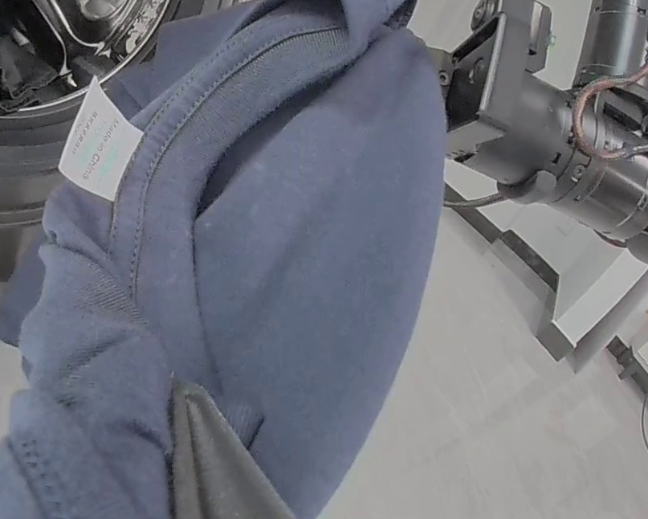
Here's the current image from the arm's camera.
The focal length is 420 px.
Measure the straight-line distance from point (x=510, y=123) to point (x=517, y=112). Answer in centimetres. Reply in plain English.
The vector from point (x=510, y=123) to point (x=517, y=112) has a length of 1.4 cm.
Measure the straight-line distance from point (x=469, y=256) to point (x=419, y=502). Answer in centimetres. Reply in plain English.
The vector from point (x=469, y=256) to point (x=419, y=502) has a length of 141.3 cm.
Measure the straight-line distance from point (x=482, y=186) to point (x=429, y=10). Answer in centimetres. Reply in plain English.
The vector from point (x=482, y=186) to point (x=429, y=10) has a length of 105.9 cm.
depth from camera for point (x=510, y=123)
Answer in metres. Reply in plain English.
The z-distance from the camera to point (x=510, y=123) is 0.174 m.
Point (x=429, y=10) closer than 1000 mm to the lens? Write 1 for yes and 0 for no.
0
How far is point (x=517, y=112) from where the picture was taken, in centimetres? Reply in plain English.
From where the picture was taken, point (x=517, y=112) is about 18.3 cm away.
